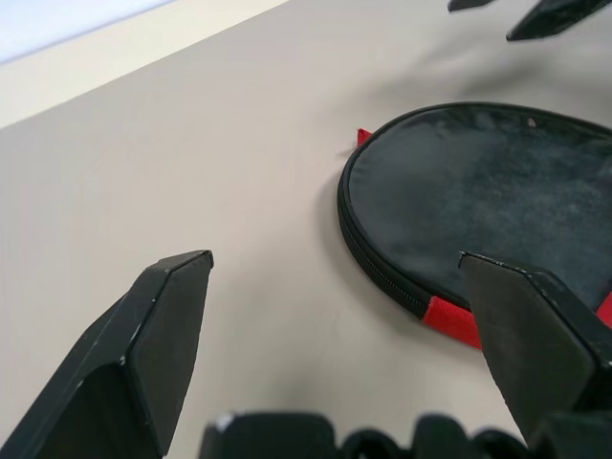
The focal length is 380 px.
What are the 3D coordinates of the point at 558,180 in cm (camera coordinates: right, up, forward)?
(15.5, 3.2, 22.6)

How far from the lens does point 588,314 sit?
0.213 feet

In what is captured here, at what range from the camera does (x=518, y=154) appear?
245mm

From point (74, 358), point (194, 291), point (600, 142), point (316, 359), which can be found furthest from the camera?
point (600, 142)

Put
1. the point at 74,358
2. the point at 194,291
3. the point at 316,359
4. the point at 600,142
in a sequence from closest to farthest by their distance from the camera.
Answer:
the point at 74,358
the point at 194,291
the point at 316,359
the point at 600,142

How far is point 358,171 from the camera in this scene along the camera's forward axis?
0.242 m

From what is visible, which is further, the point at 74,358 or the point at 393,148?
the point at 393,148

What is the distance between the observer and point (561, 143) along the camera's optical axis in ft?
0.812

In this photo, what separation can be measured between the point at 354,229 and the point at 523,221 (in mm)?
94

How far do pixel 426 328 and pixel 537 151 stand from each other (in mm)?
152

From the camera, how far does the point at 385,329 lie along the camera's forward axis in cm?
18.3

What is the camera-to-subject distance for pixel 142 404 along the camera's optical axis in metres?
0.062

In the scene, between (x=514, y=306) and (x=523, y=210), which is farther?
(x=523, y=210)

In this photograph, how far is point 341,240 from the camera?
22.7cm

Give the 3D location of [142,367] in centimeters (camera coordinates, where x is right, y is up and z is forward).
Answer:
(-2.6, -2.2, 6.1)

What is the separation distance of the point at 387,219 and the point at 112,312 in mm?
169

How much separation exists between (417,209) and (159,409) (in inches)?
7.16

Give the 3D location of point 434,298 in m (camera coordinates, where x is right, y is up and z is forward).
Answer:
(0.062, -0.032, 0.177)

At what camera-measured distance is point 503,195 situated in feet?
0.728

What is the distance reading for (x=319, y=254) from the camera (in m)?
0.220

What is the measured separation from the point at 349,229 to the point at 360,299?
41 millimetres

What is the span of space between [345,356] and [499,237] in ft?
0.347

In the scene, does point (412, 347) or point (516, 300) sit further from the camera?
point (412, 347)
